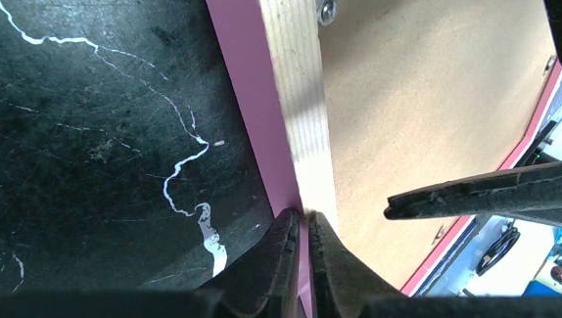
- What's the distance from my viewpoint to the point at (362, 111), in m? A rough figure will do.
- 0.17 m.
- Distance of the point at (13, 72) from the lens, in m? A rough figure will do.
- 0.08 m.
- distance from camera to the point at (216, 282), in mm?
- 85 mm.
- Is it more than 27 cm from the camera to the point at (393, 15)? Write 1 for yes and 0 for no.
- 0
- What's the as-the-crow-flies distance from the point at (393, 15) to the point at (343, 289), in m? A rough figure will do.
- 0.11 m.
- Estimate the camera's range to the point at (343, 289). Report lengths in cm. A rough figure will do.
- 8 cm.
